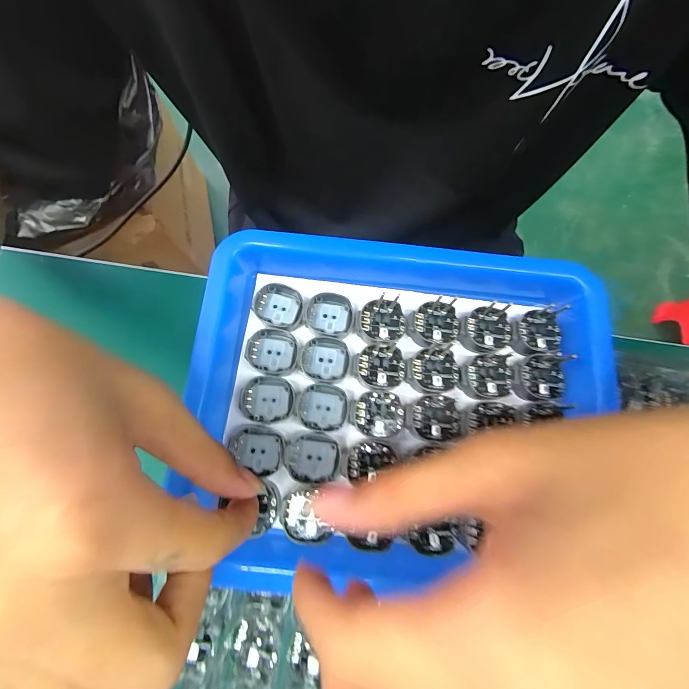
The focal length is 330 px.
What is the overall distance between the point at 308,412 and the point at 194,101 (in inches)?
7.74

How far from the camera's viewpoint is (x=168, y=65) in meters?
0.181

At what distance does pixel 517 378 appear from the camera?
0.177 m

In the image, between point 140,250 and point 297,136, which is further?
point 140,250

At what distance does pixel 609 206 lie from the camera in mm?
1065

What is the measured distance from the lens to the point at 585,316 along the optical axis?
0.179 m

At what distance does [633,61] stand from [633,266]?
102.5 centimetres

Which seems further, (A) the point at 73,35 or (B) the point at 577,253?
(B) the point at 577,253

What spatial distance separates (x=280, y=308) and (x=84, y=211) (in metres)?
0.583

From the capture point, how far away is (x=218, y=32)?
0.519 feet

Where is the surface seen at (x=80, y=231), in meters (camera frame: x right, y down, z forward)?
(-0.453, -0.193, 0.562)

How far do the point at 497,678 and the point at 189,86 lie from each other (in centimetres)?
26.9

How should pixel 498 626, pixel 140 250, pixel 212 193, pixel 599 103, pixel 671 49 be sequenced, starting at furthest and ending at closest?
pixel 212 193 → pixel 140 250 → pixel 599 103 → pixel 671 49 → pixel 498 626

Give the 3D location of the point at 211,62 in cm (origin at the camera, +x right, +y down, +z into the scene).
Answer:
(-7.0, -14.7, 17.2)

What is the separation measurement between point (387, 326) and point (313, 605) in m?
0.129

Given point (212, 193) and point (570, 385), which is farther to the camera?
point (212, 193)

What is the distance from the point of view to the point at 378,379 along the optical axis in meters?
0.177

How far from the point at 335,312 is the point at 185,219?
0.810 m

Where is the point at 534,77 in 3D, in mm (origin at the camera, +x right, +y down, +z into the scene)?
(98, -137, 169)

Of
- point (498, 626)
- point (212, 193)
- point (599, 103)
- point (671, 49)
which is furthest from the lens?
point (212, 193)

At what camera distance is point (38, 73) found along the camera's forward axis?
16.5 centimetres

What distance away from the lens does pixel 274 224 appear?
0.279 meters

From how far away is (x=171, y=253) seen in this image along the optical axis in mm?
768
